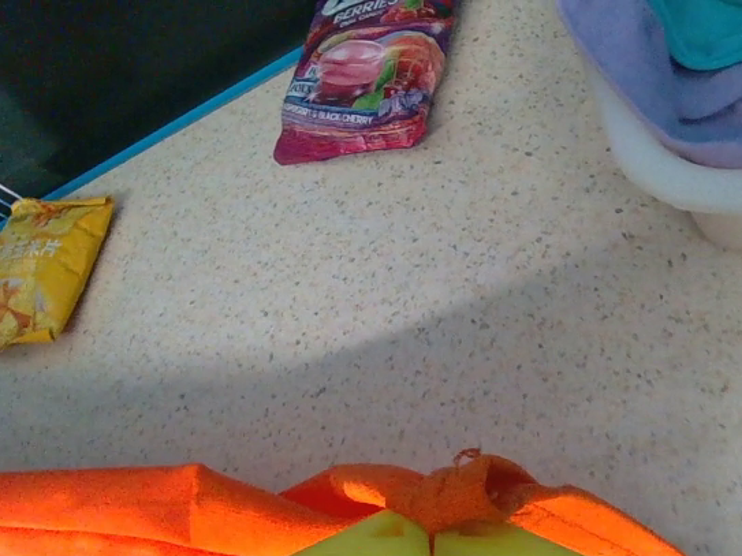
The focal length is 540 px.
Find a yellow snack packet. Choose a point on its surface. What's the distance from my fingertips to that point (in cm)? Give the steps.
Where the fingertips would meet: at (433, 532), depth ≈ 9.3 cm
Yellow snack packet: at (45, 252), depth ≈ 42.5 cm
Ahead = object depth - fingertip depth = 42.5 - 9.3 = 33.2 cm
Right of the fingertips ≈ -30.7 cm
Down from the fingertips ≈ -10.0 cm
Straight-line distance = sqrt(ahead^2 + right^2 + down^2) = sqrt(33.2^2 + (-30.7)^2 + (-10.0)^2) = 46.3 cm
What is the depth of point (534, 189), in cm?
29.7
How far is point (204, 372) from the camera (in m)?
0.35
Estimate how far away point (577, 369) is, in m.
0.25
